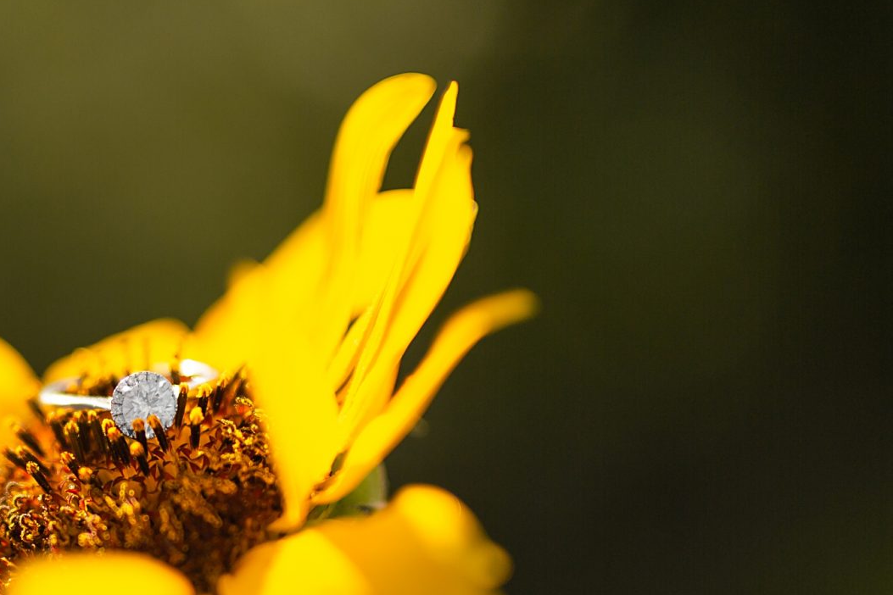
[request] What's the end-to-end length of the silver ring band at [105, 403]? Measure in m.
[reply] ~0.020 meters
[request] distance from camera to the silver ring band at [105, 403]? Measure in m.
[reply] ~0.191 meters
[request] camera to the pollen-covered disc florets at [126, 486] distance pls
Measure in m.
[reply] ~0.189 meters
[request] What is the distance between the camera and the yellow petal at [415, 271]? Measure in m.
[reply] ~0.173 meters
